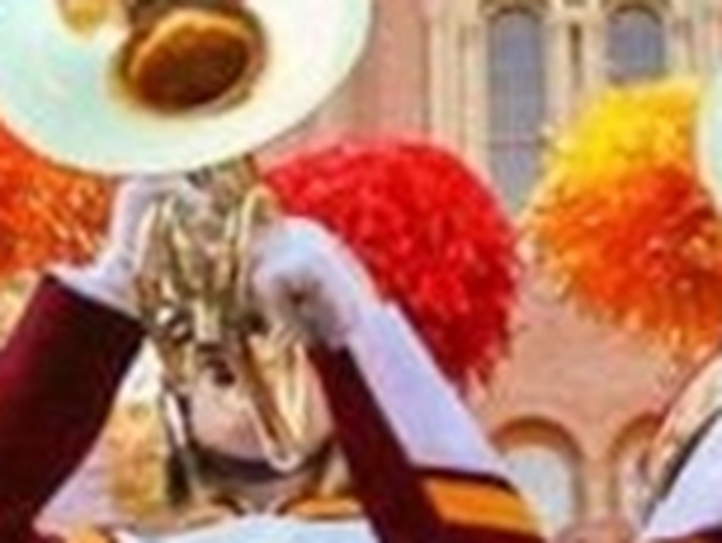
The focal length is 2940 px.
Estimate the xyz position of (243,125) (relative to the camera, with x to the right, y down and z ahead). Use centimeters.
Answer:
(-14, -17, 353)

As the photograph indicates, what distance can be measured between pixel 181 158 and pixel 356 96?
22144 millimetres

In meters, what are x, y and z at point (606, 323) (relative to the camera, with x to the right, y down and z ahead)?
(0.39, 0.08, 4.63)

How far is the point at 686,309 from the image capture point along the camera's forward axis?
4465 mm

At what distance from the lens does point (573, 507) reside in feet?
69.2

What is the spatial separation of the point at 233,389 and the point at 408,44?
76.4 ft

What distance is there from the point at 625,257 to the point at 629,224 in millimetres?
52

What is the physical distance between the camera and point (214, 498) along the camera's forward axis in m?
4.07

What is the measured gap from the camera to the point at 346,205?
170 inches

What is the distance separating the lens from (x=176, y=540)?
155 inches

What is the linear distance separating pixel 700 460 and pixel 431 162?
2.66 ft

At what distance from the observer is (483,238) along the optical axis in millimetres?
4357

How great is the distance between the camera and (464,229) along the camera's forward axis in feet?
14.2

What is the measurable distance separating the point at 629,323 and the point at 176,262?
116cm

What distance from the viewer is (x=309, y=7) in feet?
12.1

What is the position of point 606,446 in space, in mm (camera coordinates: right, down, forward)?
(1704, 1215, 20400)

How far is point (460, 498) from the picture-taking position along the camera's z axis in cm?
365

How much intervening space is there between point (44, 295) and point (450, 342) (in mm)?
831
